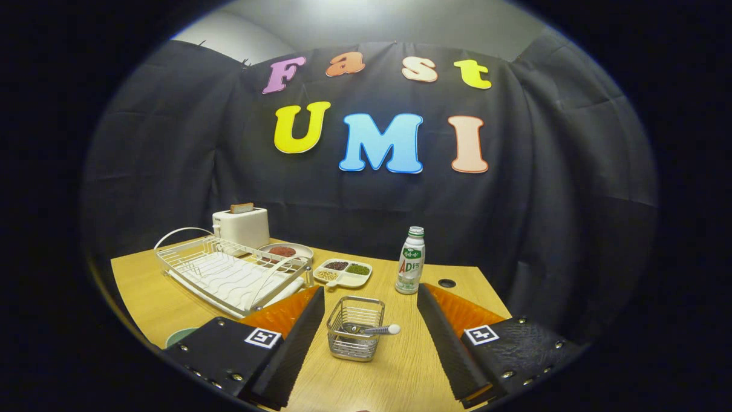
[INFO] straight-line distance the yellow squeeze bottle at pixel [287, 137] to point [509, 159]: can't see any yellow squeeze bottle
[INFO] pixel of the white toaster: [241, 226]
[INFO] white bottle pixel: [411, 261]
